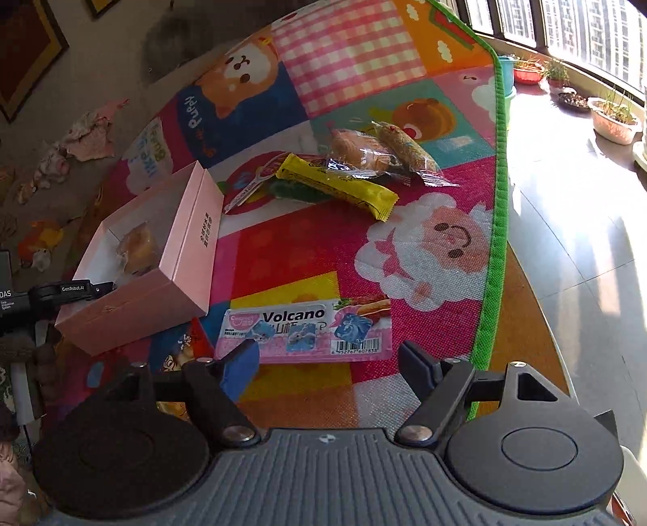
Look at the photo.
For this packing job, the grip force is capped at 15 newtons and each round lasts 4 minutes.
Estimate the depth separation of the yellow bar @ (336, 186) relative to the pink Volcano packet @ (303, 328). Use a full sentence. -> Along the optical axis, the yellow bar @ (336, 186) is offset behind the pink Volcano packet @ (303, 328) by 7.4 centimetres.
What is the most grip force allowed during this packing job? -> The grip force is capped at 15 newtons.
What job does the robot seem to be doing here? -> It seems to be sorting or packing wrapped snacks into a box.
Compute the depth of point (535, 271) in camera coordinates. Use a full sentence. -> From where the picture was taken, point (535, 271) is about 73.8 centimetres away.
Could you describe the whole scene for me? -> A dark gripper hovers over a colourful patchwork cloth with cartoon animals on it, where several packaged snacks lie near an open pink box. Another dark gripper reaches in from the left. Sunlight comes through windows on the right, where potted plants stand above a pale tiled floor.
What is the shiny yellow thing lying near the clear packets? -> It is a long, narrow snack in a yellow wrapper.
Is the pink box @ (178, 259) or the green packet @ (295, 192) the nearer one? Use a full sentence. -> Between the pink box @ (178, 259) and the green packet @ (295, 192), the lens is nearest to the pink box.
